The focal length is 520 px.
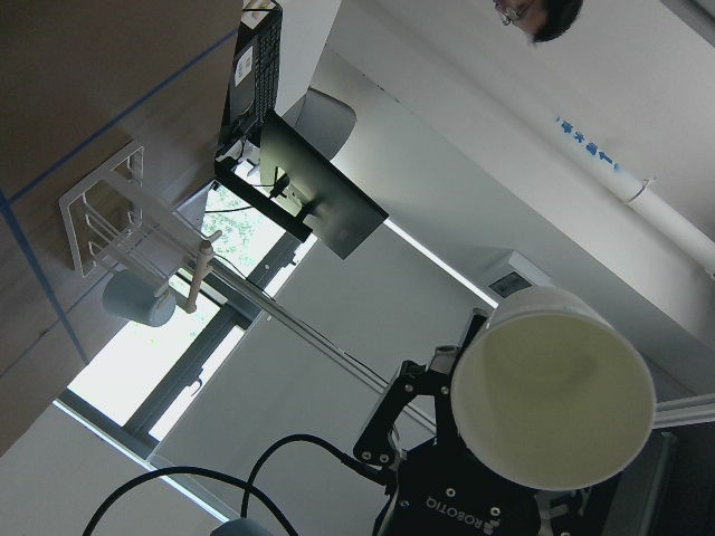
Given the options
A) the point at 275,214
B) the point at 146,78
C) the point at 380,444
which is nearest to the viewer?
the point at 380,444

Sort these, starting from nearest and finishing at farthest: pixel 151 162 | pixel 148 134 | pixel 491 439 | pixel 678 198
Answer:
pixel 491 439 < pixel 148 134 < pixel 151 162 < pixel 678 198

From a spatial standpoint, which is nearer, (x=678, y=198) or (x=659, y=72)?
(x=659, y=72)

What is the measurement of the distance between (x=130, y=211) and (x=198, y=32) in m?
0.318

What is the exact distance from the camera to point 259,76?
1.209 metres

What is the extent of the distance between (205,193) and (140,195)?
0.474m

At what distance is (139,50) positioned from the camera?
1.855 feet

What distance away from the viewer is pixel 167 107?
712 mm

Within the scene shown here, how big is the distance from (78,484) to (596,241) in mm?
2448

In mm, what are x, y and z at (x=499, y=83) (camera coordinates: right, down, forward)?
(651, -863, 2383)

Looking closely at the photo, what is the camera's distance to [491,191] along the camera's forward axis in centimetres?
242.7

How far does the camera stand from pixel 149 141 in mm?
732

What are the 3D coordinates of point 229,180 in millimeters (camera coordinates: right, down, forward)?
(-304, -215, 1229)

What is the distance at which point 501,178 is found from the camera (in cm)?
236.7

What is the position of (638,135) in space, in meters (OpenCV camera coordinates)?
(1.407, -0.680, 2.603)

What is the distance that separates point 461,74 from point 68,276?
2.118 meters

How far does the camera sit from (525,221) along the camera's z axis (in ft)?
8.063

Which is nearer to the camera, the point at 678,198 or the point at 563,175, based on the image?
the point at 563,175

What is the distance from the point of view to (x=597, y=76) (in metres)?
2.491

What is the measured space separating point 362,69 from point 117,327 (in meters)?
1.594

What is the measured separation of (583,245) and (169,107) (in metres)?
2.125

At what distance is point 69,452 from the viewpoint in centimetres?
207.4

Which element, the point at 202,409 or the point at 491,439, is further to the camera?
the point at 202,409
